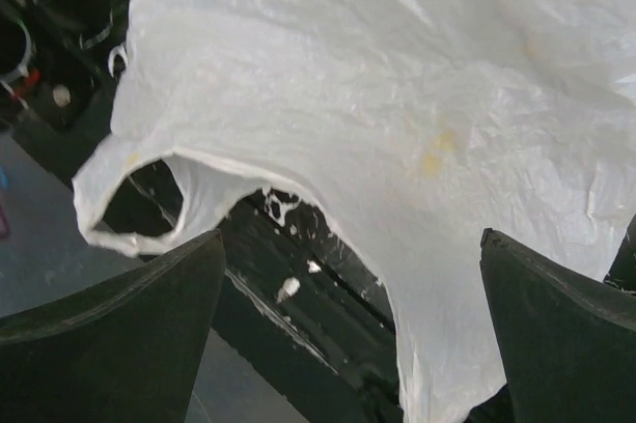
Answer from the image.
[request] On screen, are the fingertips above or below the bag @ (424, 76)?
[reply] Below
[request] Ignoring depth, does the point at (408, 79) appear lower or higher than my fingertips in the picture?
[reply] Higher
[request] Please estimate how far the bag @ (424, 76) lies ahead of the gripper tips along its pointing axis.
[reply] Approximately 16.9 centimetres
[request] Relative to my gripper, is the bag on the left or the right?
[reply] Right
